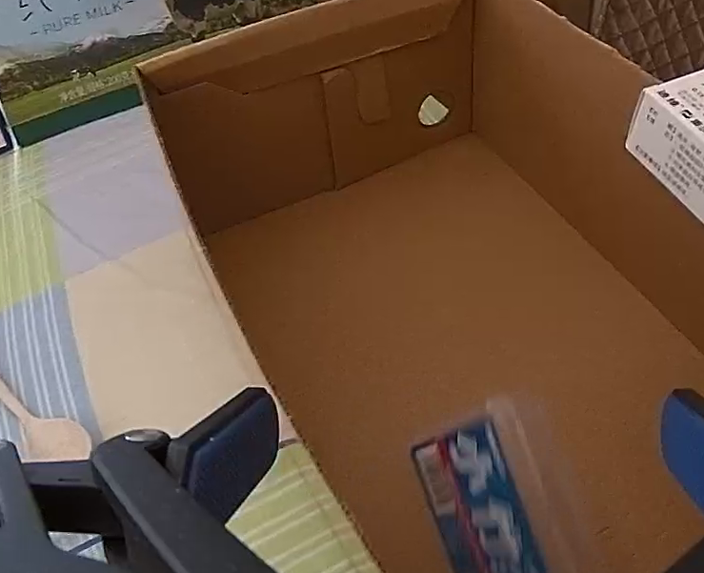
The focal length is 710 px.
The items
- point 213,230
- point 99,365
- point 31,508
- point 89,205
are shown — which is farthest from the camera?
point 89,205

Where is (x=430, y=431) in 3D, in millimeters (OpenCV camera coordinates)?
(36, 70, 339)

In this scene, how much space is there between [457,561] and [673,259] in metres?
0.185

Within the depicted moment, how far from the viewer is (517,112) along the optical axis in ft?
1.363

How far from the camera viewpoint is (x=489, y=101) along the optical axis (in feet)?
1.454

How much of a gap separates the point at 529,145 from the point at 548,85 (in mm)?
54

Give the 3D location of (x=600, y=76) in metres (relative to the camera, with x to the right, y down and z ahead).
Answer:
(0.123, -0.105, 0.329)

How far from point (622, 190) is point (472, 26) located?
14.5 centimetres

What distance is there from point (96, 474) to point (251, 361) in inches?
11.25

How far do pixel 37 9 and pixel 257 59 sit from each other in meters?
0.221

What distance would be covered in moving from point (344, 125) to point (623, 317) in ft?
0.655

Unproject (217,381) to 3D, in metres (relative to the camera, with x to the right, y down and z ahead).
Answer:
(-0.072, 0.051, 0.373)

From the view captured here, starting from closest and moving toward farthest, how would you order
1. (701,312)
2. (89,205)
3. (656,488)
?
(656,488)
(701,312)
(89,205)

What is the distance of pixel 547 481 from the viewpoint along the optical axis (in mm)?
315

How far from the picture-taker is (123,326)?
403mm

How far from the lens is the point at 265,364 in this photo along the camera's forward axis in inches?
14.69

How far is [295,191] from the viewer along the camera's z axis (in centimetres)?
44.2

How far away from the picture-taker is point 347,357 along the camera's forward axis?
0.372 m

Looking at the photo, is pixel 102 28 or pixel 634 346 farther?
pixel 102 28

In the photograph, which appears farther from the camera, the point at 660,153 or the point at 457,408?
the point at 457,408

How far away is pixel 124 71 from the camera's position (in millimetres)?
524

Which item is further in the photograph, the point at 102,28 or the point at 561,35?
the point at 102,28

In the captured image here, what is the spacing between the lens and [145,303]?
413 mm
